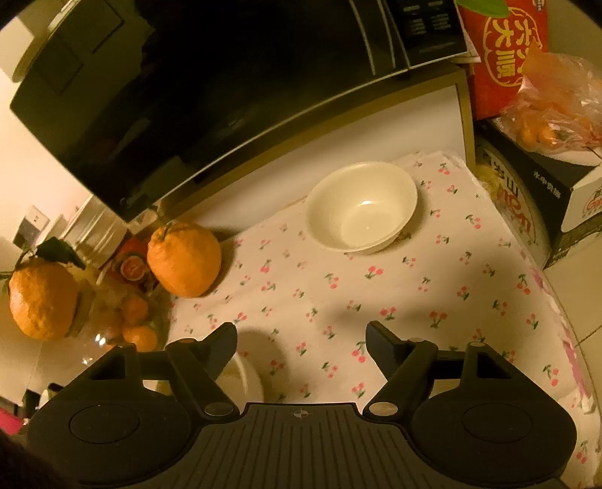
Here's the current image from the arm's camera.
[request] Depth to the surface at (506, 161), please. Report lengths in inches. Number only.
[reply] 15.4
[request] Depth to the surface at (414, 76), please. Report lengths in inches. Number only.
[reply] 10.0
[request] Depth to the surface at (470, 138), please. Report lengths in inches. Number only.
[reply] 12.3
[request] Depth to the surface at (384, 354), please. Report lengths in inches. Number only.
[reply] 4.1
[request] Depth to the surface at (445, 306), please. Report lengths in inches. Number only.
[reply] 8.0
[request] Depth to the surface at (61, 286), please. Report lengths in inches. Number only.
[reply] 8.6
